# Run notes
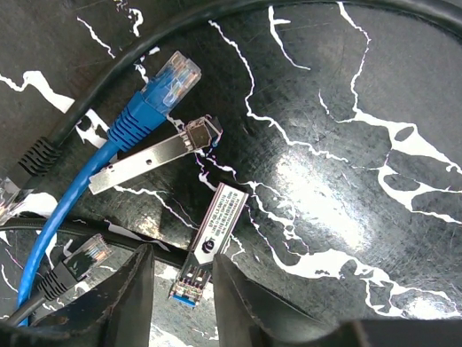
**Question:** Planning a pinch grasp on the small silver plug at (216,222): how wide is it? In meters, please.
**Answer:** 0.013

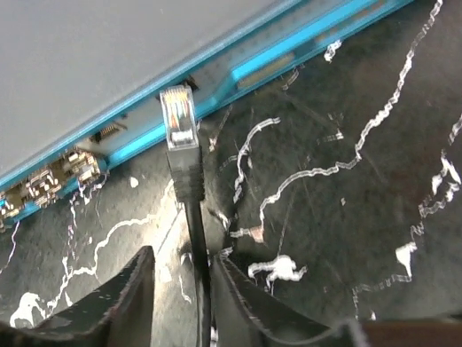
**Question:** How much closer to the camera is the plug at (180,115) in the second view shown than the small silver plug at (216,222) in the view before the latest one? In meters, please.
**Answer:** 0.028

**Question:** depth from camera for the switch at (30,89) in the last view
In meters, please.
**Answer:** 0.144

